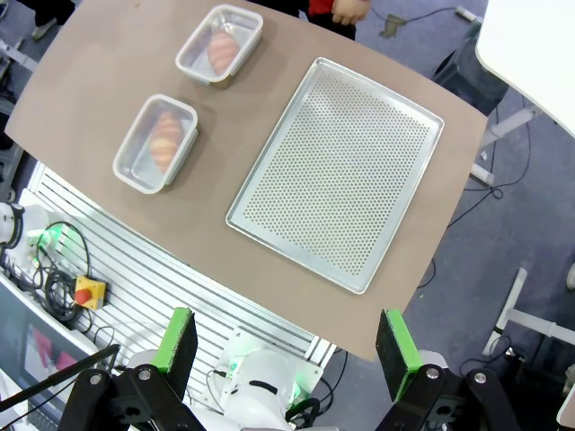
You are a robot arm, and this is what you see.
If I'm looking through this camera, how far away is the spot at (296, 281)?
627 mm.

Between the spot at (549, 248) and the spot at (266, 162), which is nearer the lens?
The spot at (266, 162) is closer to the camera.

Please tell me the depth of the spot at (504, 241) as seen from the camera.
Around 1435 mm.

